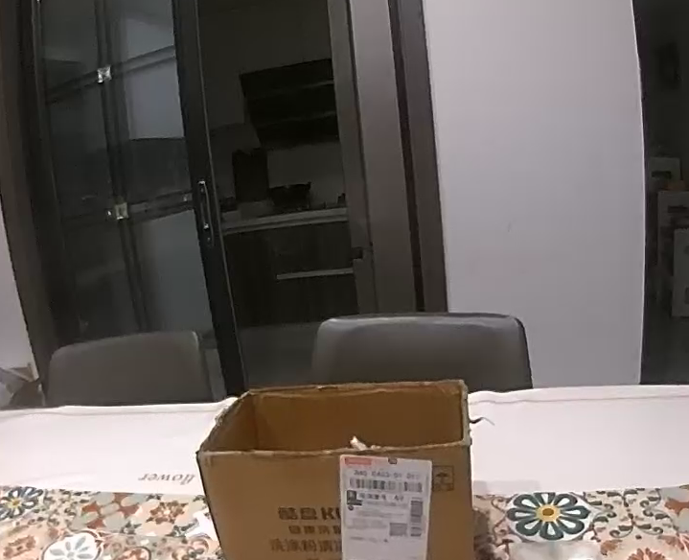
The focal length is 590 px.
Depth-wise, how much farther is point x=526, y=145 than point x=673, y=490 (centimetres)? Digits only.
101
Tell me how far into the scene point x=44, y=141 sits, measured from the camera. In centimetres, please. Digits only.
200
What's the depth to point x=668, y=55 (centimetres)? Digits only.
336
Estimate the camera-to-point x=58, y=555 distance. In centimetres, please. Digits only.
59
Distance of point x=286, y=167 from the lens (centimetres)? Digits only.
404
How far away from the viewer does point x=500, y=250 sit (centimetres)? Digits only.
165
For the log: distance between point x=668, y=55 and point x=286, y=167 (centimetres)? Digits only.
271
